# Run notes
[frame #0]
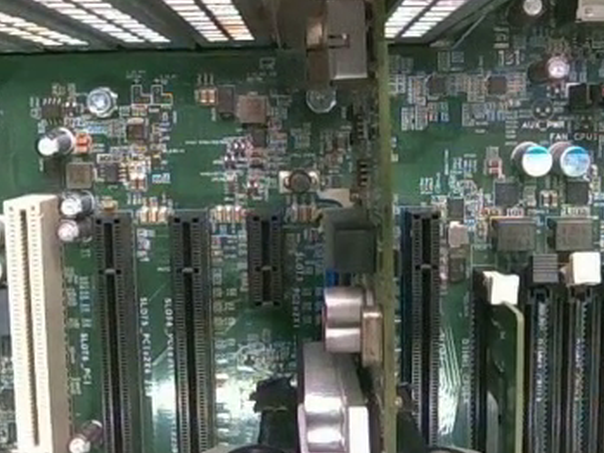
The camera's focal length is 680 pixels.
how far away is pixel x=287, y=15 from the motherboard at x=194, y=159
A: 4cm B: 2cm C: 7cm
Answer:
C
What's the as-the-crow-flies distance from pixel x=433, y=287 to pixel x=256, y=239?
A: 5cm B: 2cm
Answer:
A
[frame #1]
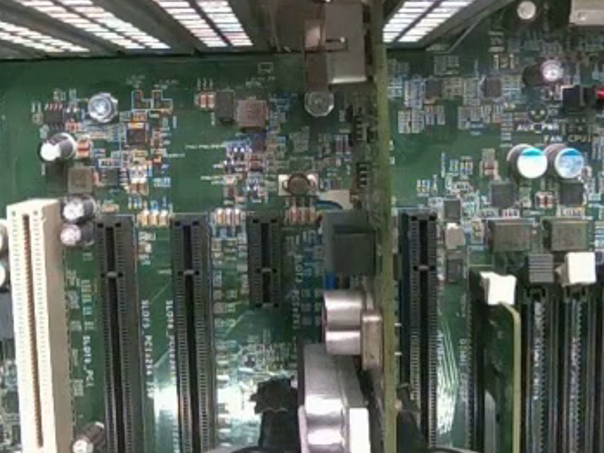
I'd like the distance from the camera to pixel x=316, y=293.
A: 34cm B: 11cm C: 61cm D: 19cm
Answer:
D
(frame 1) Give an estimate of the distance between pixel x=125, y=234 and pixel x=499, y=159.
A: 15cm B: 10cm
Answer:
B
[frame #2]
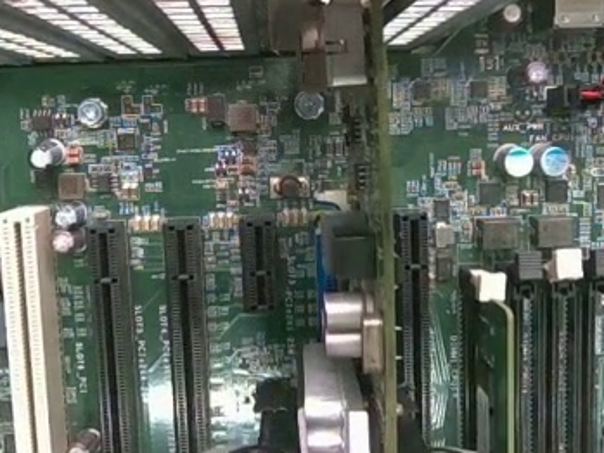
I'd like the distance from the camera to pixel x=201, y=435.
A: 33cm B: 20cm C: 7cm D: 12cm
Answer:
B
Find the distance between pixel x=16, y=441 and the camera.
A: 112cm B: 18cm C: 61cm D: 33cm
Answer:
B
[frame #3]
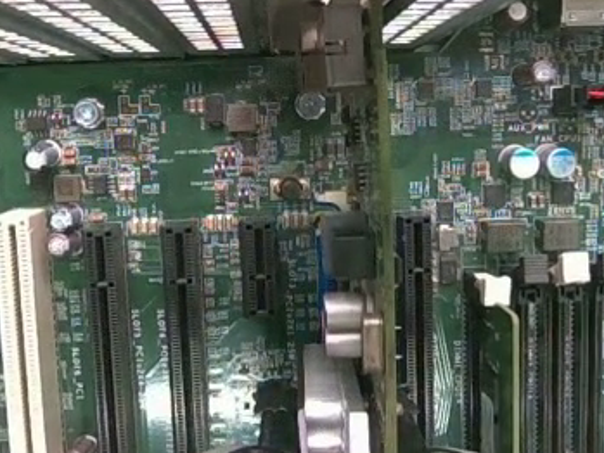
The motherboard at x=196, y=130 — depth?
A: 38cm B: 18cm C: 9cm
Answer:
B
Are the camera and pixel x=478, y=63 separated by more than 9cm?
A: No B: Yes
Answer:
B
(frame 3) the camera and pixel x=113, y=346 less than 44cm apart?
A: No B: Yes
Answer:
B
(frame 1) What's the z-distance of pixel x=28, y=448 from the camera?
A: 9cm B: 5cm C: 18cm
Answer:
C
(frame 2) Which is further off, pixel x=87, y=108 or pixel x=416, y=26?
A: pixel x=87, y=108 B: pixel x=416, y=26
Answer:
A
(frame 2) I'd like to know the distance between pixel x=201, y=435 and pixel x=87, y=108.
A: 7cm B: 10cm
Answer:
B
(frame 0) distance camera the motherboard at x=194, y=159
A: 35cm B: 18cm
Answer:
B
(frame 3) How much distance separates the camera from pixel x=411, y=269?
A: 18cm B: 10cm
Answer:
A
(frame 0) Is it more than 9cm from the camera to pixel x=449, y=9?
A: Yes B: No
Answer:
A
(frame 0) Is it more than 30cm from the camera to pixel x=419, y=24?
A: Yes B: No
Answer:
B
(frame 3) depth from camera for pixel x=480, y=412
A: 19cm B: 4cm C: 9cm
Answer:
A
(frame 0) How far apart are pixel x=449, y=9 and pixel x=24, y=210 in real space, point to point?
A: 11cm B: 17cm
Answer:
A
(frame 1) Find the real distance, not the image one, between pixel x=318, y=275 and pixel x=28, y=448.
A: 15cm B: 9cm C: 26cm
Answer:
B
